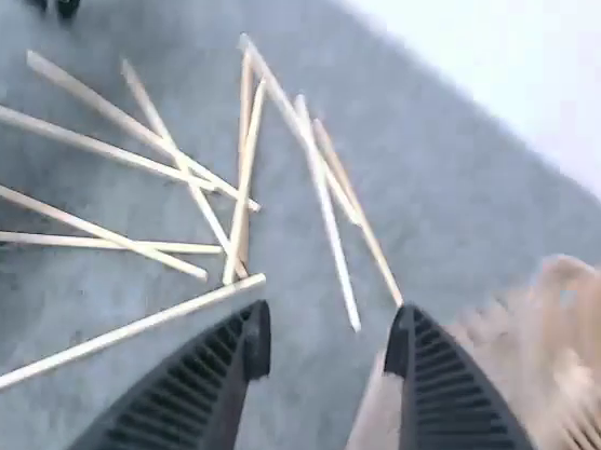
**Tell me how far into the scene the spot at (530, 16) sits, measured from the camera. (Unit: cm)**
About 43 centimeters

**Work out how far the spot at (150, 124) is from the spot at (377, 206). (Unit: cm)**
About 19 centimeters

**What is the distance between the spot at (357, 380) and the spot at (551, 166), measured point to point in cm?**
About 31 centimeters

**From where this photo was taken, how far away is the spot at (170, 201) in cm?**
About 35 centimeters

**Is the spot at (357, 380) more remote from the camera than the spot at (551, 166)?**
No

**Less than 77 centimeters from the camera: is that where the spot at (377, 206) is?**
Yes

**Check: the spot at (150, 124) nearer than 16 centimeters to camera?**
No

